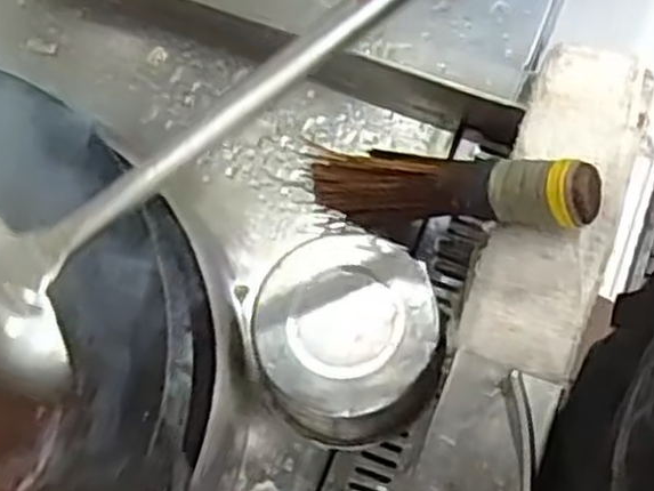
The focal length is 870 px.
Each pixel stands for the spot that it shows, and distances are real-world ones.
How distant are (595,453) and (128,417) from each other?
0.35m

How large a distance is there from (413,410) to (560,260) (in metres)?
0.18

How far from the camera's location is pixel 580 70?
0.70 meters

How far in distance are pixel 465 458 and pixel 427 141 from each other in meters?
0.31

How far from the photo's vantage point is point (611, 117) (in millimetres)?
687

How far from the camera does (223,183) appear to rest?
81.3 cm

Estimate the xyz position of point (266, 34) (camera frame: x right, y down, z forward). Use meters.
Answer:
(-0.054, -0.194, 0.808)

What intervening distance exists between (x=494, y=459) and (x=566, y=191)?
197 millimetres

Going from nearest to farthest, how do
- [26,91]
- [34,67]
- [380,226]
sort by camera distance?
[26,91]
[380,226]
[34,67]

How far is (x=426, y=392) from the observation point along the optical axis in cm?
72.1

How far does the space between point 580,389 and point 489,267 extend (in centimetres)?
13.5

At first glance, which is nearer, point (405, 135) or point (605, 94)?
point (605, 94)

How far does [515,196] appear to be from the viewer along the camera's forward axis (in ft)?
2.15

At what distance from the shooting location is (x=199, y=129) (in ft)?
1.70

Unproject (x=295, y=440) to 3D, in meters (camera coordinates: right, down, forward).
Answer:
(-0.023, 0.158, 0.737)

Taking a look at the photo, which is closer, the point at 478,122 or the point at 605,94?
the point at 605,94

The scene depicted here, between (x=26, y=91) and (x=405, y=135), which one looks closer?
(x=26, y=91)

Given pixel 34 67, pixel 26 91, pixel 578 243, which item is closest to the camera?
pixel 26 91

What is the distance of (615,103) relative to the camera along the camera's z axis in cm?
69.0

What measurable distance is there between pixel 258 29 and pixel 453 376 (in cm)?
37.1

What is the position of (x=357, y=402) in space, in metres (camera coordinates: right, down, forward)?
(0.024, 0.111, 0.632)

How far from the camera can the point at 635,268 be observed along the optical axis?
1.48 metres

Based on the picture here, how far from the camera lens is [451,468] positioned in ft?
2.05
